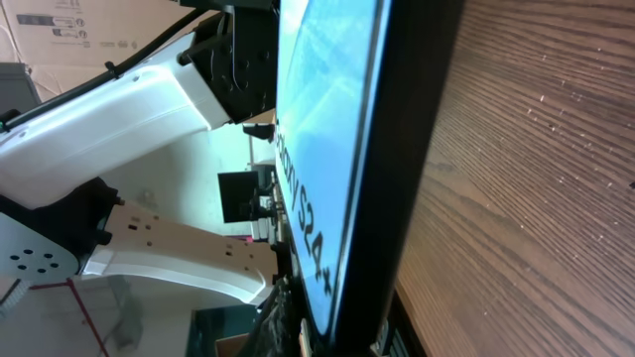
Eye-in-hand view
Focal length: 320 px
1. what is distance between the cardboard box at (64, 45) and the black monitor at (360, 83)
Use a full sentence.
A straight line from the cardboard box at (64, 45) to the black monitor at (360, 83) would be 1.034m long.
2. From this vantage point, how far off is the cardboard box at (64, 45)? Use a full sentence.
Relative to the camera, the cardboard box at (64, 45) sits at a depth of 0.796m.
